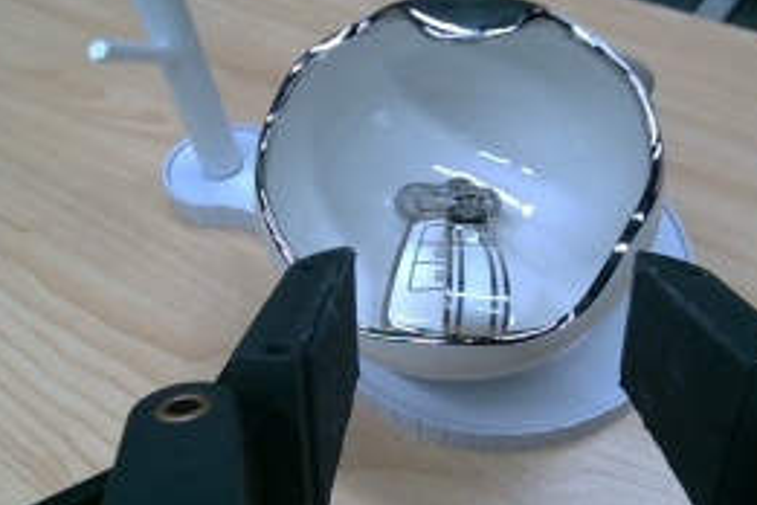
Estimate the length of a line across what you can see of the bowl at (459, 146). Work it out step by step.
True size ≈ 12.6 cm
Edge pixels: (337, 36), (597, 321)
Size in pixels = sqrt((597 - 337)^2 + (321 - 36)^2) = 386 px
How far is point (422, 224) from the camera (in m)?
0.252
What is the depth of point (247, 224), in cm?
30.1
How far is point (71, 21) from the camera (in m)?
0.419
